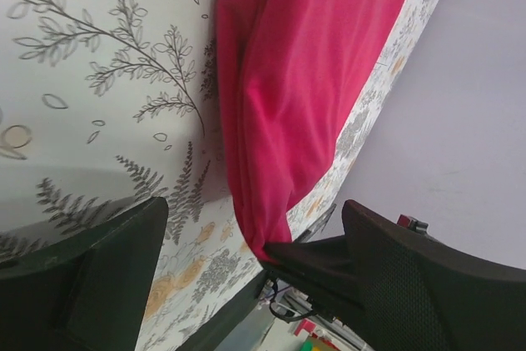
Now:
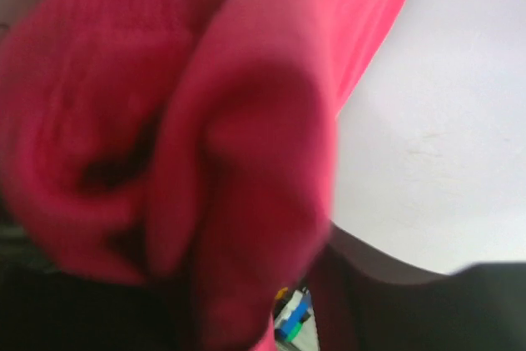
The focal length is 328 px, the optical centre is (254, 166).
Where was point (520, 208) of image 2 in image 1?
out of view
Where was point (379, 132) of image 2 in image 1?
[396, 172]
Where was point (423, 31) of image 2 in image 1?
[428, 79]
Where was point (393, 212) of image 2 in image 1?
hidden
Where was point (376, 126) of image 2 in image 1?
[393, 167]
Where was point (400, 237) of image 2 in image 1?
hidden
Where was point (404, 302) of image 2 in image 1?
on the gripper
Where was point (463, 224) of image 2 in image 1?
hidden
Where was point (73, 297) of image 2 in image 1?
on the gripper
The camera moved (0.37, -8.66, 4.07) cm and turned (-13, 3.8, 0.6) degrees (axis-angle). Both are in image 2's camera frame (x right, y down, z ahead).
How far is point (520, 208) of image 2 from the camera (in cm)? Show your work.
Match in image 1: out of view, so can't triangulate
Estimated depth ≈ 65.9 cm
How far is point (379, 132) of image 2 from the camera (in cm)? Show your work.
Match in image 1: (396, 172)
Lens distortion: small
Corrected for the turn = (396, 172) rotated by (13, -3.8, -0.6) degrees = (373, 96)
Parallax in y = 96 − 132 = -36 px
Pixels from centre = 96 − 166 = -70 px
Depth = (focal length × move down − pixels from centre × move ahead) ÷ parallax = (328 × (-8.66) − (-70) × 4.07) ÷ (-36) = (-2840.48 − (-284.9)) ÷ (-36) = -2555.58 ÷ (-36) = 71.0 cm
